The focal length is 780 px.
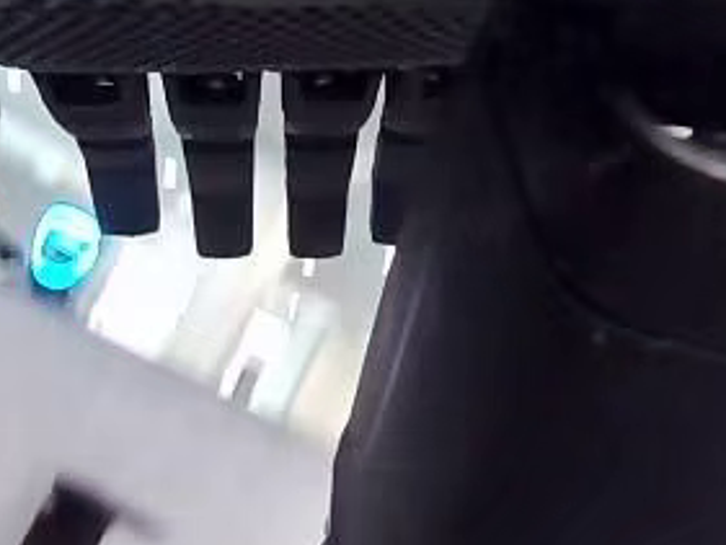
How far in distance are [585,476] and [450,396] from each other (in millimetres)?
10

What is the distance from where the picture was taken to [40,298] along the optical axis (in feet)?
2.083

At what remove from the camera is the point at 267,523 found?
2.434ft

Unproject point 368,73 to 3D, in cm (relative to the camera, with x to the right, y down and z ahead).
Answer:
(0.1, -3.0, 12.0)

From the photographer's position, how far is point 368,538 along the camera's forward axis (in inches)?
2.47

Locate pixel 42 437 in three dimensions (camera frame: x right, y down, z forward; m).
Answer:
(-0.267, 0.137, 0.636)

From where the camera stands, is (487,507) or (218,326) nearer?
(487,507)

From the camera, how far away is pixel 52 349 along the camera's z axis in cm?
64.0

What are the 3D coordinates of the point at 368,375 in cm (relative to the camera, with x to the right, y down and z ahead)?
(0.0, 0.9, 6.7)

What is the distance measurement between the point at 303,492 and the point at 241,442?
3.38 inches

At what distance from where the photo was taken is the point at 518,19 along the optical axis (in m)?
0.055

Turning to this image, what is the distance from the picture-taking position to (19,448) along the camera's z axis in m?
0.627

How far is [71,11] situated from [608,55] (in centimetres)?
4.5

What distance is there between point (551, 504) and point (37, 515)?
607 mm

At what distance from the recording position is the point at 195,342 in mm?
703

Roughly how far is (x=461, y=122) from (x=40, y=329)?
0.642m

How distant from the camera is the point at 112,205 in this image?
0.554 feet

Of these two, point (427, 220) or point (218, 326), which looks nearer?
point (427, 220)

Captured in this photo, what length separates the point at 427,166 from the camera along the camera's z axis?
6.0 centimetres

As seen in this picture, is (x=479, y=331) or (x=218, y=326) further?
(x=218, y=326)
